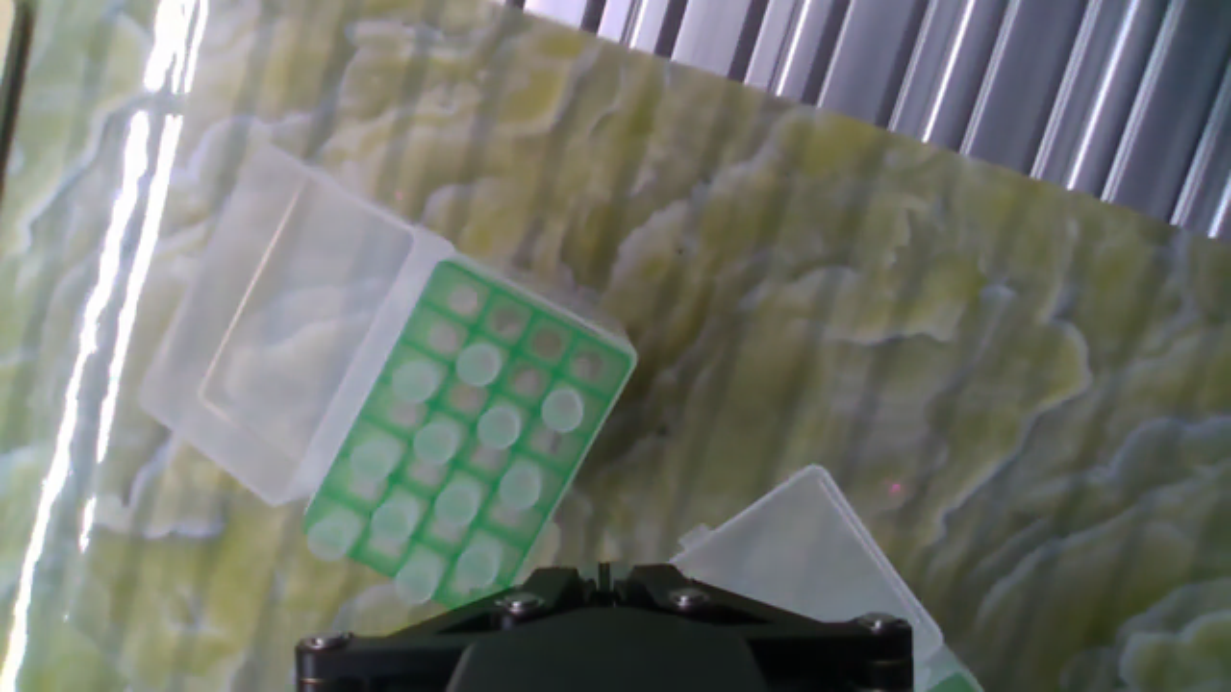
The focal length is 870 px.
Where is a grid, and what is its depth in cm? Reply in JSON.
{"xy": [502, 381], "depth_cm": 32.8}
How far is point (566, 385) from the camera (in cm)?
33.0
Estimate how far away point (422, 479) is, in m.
0.333
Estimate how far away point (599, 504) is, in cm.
47.5
